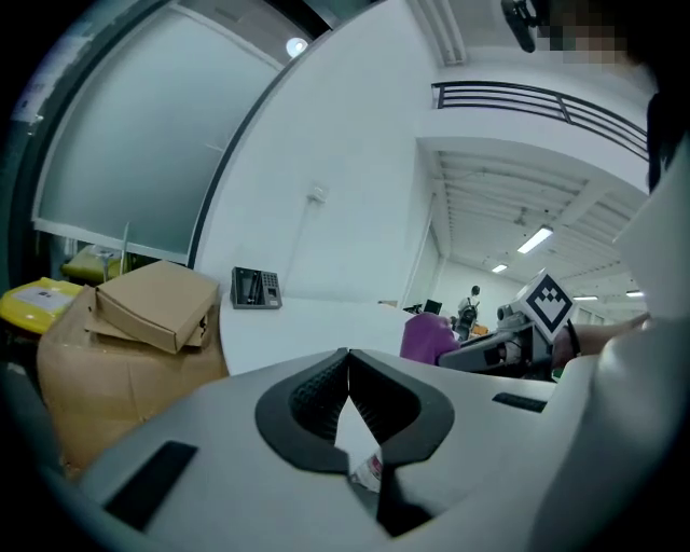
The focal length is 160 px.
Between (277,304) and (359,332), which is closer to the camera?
(277,304)

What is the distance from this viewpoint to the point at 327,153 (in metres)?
0.666

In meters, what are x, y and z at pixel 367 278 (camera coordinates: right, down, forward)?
(0.163, 0.036, 1.292)

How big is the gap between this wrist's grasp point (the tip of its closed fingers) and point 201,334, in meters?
0.369

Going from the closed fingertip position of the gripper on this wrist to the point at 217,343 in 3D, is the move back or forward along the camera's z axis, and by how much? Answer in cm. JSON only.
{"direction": "forward", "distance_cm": 20.9}

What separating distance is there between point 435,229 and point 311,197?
3.716 m

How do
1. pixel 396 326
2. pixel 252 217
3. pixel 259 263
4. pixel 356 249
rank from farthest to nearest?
pixel 356 249
pixel 396 326
pixel 259 263
pixel 252 217

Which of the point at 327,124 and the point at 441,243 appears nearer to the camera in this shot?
the point at 327,124

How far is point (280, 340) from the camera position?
1.199ft

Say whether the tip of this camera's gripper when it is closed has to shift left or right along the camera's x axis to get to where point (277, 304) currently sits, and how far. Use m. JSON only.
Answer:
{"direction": "left", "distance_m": 0.237}

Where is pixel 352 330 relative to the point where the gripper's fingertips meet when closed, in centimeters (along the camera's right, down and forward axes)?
(1.1, 15.1, 46.0)

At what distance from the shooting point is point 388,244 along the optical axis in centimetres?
143.4

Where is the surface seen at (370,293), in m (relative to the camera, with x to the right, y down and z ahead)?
(0.209, 0.174, 1.420)

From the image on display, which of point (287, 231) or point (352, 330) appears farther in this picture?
point (287, 231)

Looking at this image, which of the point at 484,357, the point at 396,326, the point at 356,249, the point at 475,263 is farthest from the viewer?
the point at 475,263

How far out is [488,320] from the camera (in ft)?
13.231

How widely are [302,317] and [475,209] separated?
11.199 feet

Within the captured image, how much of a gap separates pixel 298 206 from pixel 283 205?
7.3 centimetres

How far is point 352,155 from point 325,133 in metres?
0.214

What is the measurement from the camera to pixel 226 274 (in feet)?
1.634

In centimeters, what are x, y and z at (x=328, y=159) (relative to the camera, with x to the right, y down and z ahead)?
(-8.8, -55.2, 68.1)

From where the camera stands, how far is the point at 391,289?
1846 millimetres

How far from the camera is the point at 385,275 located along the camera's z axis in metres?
1.568

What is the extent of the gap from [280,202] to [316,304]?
0.471m

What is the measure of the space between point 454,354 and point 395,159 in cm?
142.5

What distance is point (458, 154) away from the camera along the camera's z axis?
150.3cm

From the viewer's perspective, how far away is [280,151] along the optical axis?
0.507 meters
